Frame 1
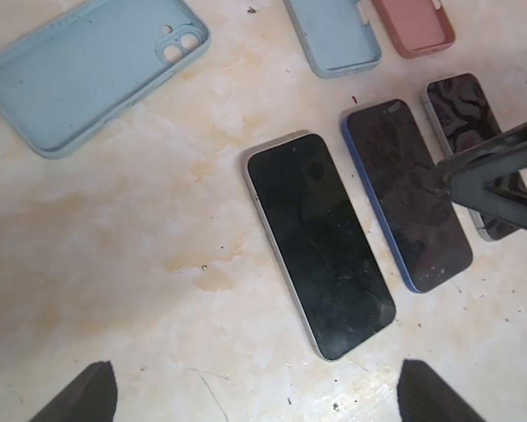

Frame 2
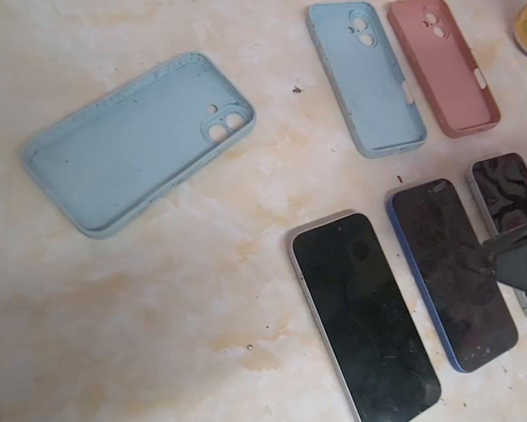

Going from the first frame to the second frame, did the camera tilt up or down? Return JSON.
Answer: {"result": "up"}
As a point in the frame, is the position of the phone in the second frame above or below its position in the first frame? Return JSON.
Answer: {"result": "below"}
